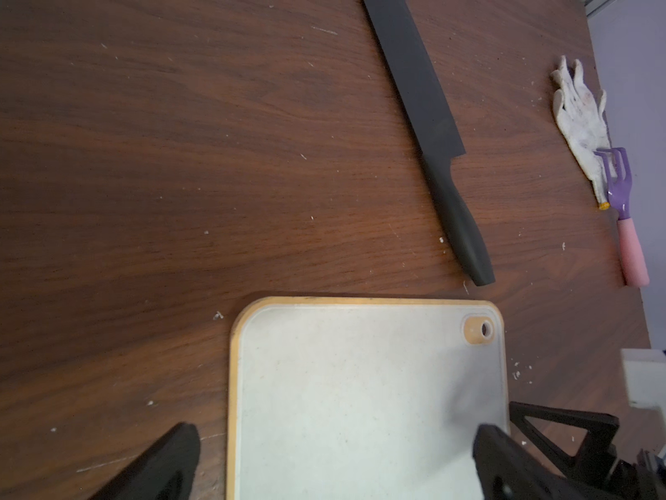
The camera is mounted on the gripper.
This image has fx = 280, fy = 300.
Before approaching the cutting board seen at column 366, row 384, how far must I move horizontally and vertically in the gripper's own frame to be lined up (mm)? right by 23, down by 74
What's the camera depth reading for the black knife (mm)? 254
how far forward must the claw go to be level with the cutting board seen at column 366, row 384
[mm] 83
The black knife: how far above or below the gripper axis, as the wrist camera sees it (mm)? up by 139
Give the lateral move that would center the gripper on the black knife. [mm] right by 61
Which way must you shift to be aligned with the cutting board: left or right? right
